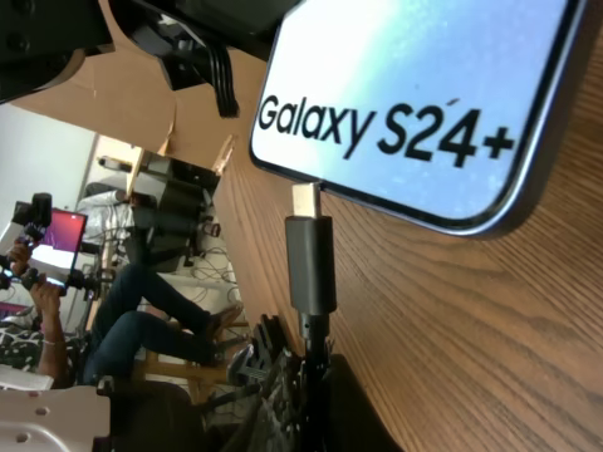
Prompt: Which is nearer to us in this shot, pixel (45, 255) or pixel (508, 419)?
Response: Pixel (508, 419) is nearer the lens.

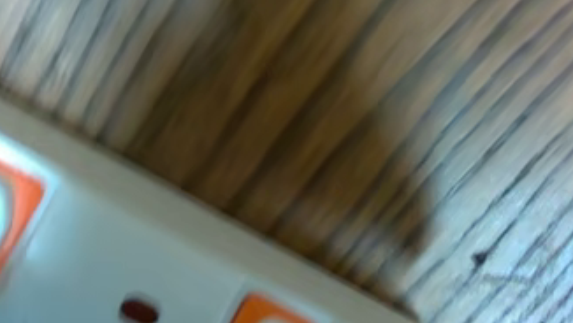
Prompt: Which is nearer to us in this shot, pixel (9, 144) or pixel (533, 137)?
Response: Pixel (9, 144) is nearer the lens.

